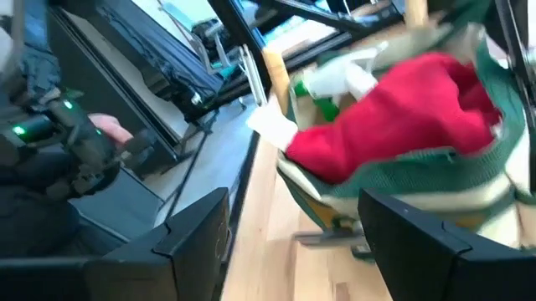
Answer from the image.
If you swept your gaze across the photo from one side edge to the other, which edge, right or left, should you start from to reach the pale wooden handle near (421, 20) as late as possible?
left
With x growing to the right, is centre_x minus the red cloth near (427, 109)'s x less than zero?
yes
To get rid of the red cloth near (427, 109) with a single half-width crop, which side should I cut away, left or right?
right
To open up the sideways distance to the pale wooden handle near (421, 20), should the arm shift right or left as seen by the wrist camera?
left
